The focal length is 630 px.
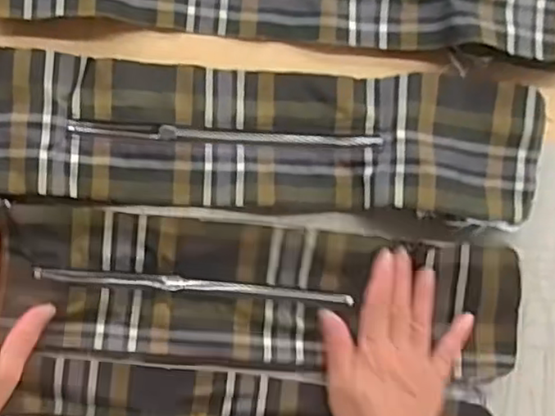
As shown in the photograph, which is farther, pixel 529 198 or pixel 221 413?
pixel 529 198

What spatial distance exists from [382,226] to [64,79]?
0.29 meters

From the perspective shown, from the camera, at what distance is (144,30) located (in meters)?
0.53

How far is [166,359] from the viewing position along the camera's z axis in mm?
499

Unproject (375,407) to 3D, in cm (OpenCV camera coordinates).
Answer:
(7.4, 15.5, 49.2)

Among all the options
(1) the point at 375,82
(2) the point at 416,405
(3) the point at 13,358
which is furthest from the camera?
(1) the point at 375,82

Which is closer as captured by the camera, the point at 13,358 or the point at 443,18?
the point at 13,358

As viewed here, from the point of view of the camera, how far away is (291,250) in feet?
1.73

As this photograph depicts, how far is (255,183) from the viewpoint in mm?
530

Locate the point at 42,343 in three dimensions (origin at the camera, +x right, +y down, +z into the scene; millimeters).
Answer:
(-188, 109, 477)

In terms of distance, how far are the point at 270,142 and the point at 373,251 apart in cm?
12.5

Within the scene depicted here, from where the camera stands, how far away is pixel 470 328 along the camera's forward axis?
0.55m

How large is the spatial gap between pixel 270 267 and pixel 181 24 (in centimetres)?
21.7

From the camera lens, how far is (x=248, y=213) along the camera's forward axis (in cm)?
53.0

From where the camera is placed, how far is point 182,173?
20.65 inches

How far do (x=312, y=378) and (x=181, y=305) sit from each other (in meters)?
0.12

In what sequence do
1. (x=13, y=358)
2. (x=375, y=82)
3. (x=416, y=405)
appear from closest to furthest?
(x=13, y=358) → (x=416, y=405) → (x=375, y=82)

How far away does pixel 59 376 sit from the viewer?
1.575 feet

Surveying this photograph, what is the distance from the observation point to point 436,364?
537 millimetres

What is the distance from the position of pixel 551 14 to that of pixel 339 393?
36.3 centimetres

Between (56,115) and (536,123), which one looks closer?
(56,115)

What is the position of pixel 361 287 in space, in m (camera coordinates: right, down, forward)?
(0.067, 0.066, 0.531)

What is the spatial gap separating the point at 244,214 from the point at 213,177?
0.136 feet
